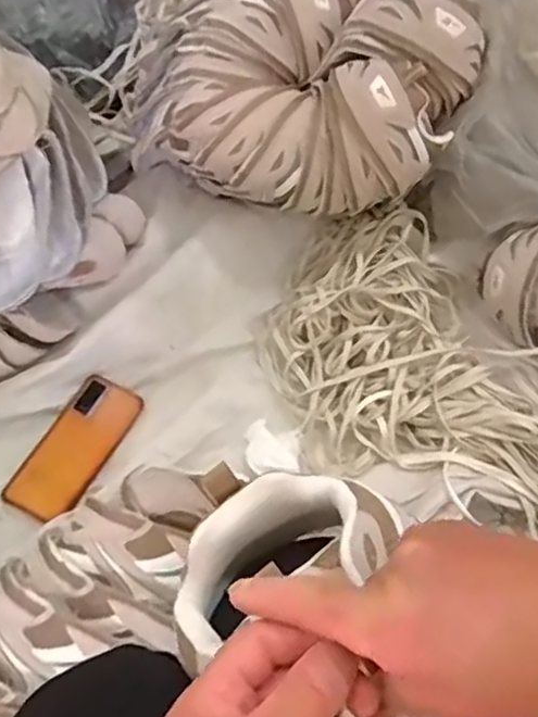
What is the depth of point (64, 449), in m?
0.74
